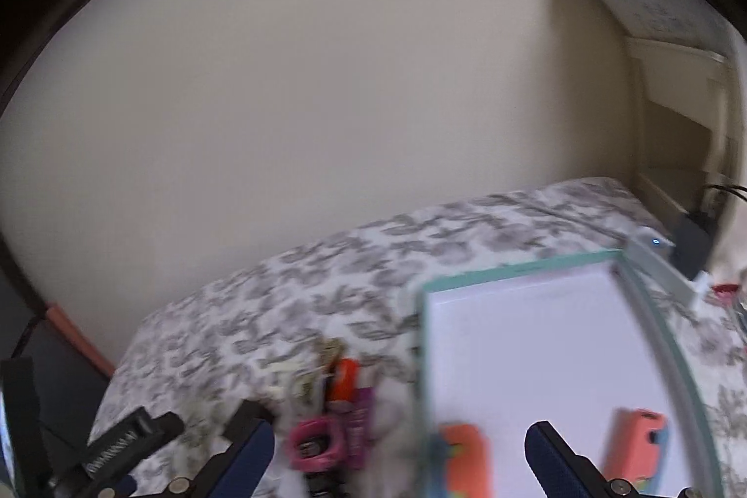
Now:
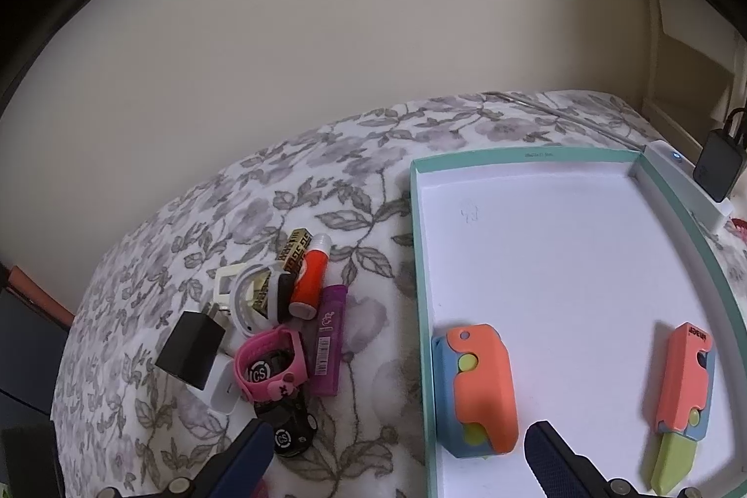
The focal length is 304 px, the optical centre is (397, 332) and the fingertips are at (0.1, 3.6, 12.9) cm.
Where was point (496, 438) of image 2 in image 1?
out of view
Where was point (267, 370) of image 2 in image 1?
[314, 449]
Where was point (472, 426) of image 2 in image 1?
[458, 494]
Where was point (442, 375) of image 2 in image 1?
[439, 458]
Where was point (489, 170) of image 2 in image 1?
[488, 286]
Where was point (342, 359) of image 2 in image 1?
[369, 443]
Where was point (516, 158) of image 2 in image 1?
[511, 275]
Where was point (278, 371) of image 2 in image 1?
[322, 450]
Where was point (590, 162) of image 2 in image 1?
[575, 267]
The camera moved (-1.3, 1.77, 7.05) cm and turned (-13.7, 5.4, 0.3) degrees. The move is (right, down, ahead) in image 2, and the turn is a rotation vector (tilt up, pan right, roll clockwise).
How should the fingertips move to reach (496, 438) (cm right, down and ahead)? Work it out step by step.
Match in image 1: out of view, so can't triangulate
Depth by eye ≈ 13.2 cm
Right of the camera ≈ 4.7 cm
Down from the camera ≈ 5.0 cm
Offset = (right, down, depth) - fingertips = (4.7, 5.0, 13.2) - (0.1, 3.6, 12.9) = (4.6, 1.4, 0.3) cm
Would the fingertips close on that exact spot? maybe
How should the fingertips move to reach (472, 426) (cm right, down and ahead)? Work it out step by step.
Match in image 1: (458, 494)
Lens distortion: too large to triangulate
Depth by eye ≈ 13.9 cm
Right of the camera ≈ 3.6 cm
Down from the camera ≈ 4.5 cm
Offset = (right, down, depth) - fingertips = (3.6, 4.5, 13.9) - (0.1, 3.6, 12.9) = (3.5, 0.9, 1.0) cm
Would the fingertips close on that exact spot? maybe
